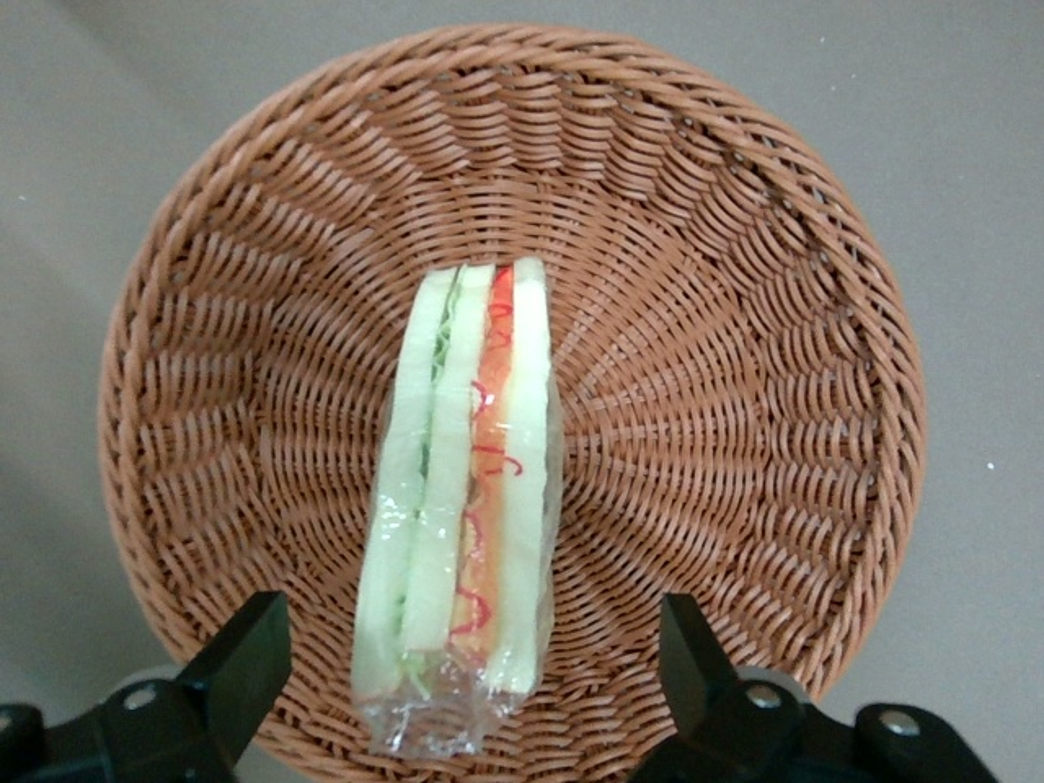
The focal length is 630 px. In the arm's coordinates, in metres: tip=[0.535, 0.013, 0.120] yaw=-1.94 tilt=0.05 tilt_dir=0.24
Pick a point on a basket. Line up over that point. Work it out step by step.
Basket: pixel (769, 374)
Where the gripper would land: (479, 602)
Gap right in the image ≈ 0.111 m
Gap up in the image ≈ 0.049 m
Image right, in the arm's axes = (cos(yaw), sin(yaw)) = (cos(-1.94), sin(-1.94)) = (-0.361, -0.933)
Image up, in the arm's axes = (-sin(yaw), cos(yaw)) = (0.933, -0.361)
Move = gap right · image right + gap up · image up = 0.111 · (-0.361, -0.933) + 0.049 · (0.933, -0.361) = (0.006, -0.121) m
Target = tip + move = (0.535, 0.013) + (0.006, -0.121) = (0.541, -0.108) m
Distance to move = √(0.006² + (-0.121)²) = 0.121 m
Lined up already (within 0.02 m)? 0.121 ≥ 0.02, so no
